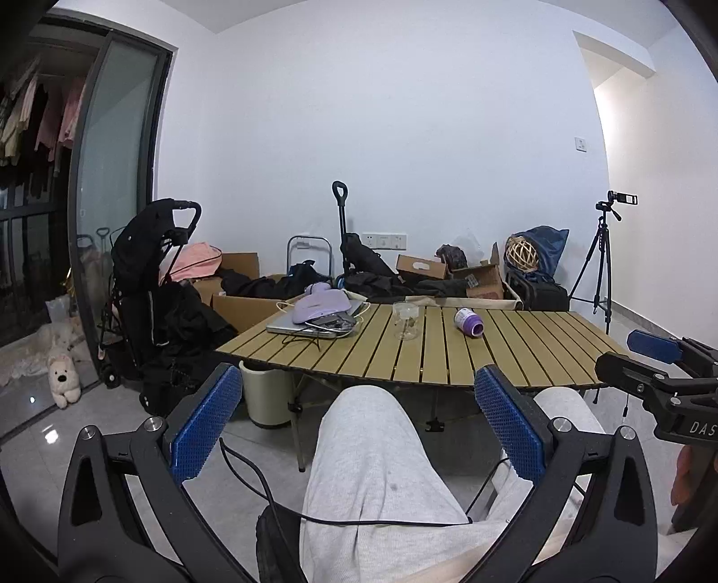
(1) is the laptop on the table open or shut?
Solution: shut
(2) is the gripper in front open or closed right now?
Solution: It's open, with the two blue pads well apart.
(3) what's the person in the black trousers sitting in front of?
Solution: The trousers are light grey, not black, and the person is sitting in front of a slatted table.
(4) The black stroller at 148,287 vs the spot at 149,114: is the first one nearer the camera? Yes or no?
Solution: yes
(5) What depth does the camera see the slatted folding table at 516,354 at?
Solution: 58.0 cm
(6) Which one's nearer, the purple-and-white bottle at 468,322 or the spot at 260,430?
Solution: the purple-and-white bottle at 468,322
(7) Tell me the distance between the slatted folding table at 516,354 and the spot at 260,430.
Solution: 95.3 cm
